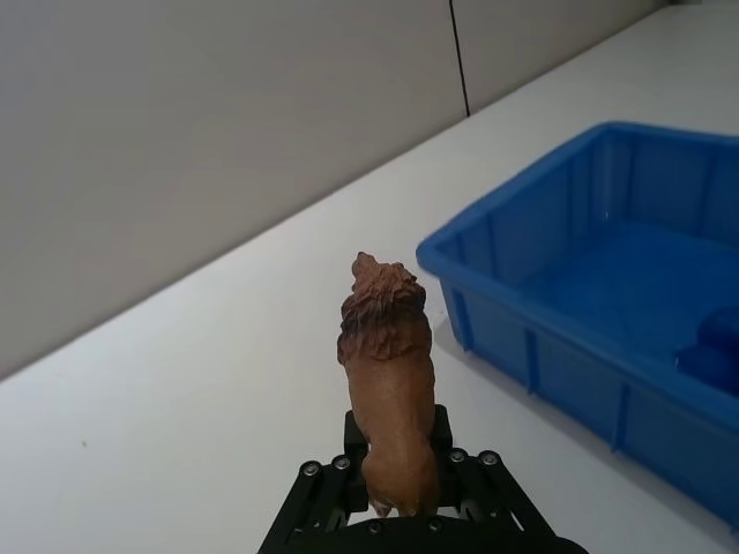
What's the depth of the spot at pixel (646, 137) in this frame? Use a full sentence.
=> The spot at pixel (646, 137) lies at roughly 278mm from the camera.
What's the camera depth reading for the spot at pixel (98, 457)? Use a full sentence.
=> The spot at pixel (98, 457) sits 277mm from the camera.
At what distance from the camera does the spot at pixel (188, 210) appear? Use a full sentence.
=> The camera sees the spot at pixel (188, 210) at a depth of 416mm.
Work out how far the spot at pixel (24, 498) is from the camera's viewpoint. Use a full sentence.
=> In this image, the depth of the spot at pixel (24, 498) is roughly 267mm.
Quick one: the spot at pixel (395, 144) or the spot at pixel (366, 287), which is farther out from the camera? Use a full sentence.
=> Depth comparison of the spot at pixel (366, 287) and the spot at pixel (395, 144): the farther is the spot at pixel (395, 144).
How far does the spot at pixel (128, 519) lie from the point of view of this shot? Use a full sentence.
=> In camera coordinates, the spot at pixel (128, 519) has a depth of 238mm.
